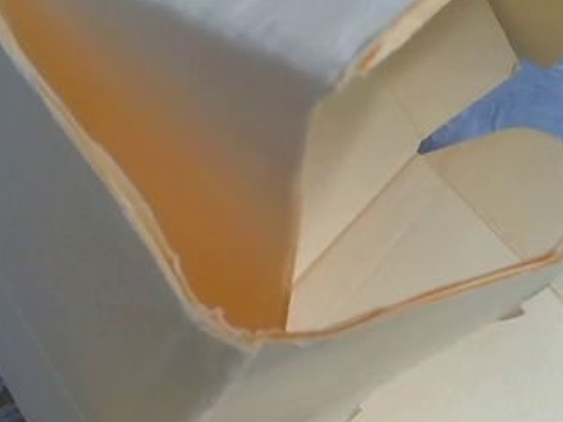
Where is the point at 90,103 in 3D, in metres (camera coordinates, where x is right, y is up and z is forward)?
(-0.018, 0.010, 0.061)

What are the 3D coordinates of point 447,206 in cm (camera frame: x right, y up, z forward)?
(5.5, 0.1, 22.9)

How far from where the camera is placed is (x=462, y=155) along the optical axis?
24.7 cm

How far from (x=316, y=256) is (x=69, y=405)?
11.1 cm

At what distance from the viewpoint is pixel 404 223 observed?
0.717ft

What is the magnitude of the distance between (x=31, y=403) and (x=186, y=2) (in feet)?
0.331

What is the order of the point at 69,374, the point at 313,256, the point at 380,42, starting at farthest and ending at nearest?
the point at 313,256 > the point at 69,374 > the point at 380,42

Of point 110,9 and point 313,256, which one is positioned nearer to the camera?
point 110,9

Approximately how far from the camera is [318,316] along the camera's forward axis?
0.189 metres

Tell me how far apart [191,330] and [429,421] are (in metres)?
0.148

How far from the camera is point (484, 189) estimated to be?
9.45 inches

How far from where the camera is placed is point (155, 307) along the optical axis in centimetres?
6.3

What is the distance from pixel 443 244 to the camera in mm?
219

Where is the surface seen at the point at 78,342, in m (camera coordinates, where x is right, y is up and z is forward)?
(-0.025, -0.016, 0.082)

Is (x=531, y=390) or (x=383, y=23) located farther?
(x=531, y=390)

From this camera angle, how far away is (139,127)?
58 mm

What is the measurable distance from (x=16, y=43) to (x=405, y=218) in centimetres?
17.1

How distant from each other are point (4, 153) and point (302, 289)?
0.132 metres

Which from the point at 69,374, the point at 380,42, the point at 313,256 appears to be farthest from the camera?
the point at 313,256

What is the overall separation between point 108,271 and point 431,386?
0.496ft

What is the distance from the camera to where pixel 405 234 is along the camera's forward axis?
0.710ft

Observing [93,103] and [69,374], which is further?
[69,374]

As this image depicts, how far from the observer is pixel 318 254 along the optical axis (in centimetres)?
20.1
